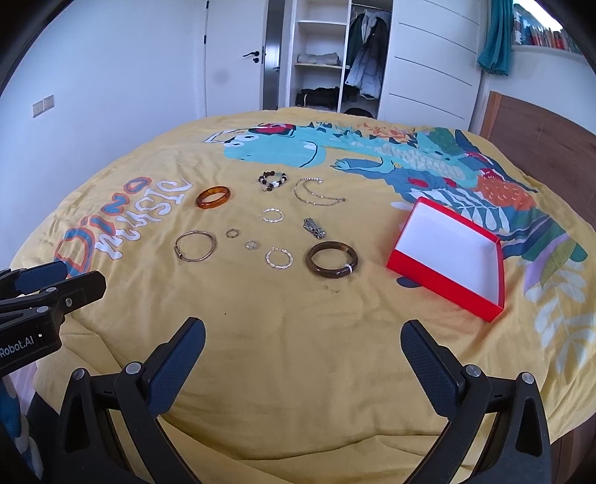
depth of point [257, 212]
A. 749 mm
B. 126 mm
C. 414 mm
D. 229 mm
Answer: C. 414 mm
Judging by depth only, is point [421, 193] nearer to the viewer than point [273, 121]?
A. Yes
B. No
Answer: A. Yes
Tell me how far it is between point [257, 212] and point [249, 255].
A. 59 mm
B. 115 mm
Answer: B. 115 mm
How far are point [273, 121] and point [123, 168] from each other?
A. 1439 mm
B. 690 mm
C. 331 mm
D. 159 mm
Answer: B. 690 mm
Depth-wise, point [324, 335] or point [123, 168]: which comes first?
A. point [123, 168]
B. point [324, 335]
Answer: B. point [324, 335]
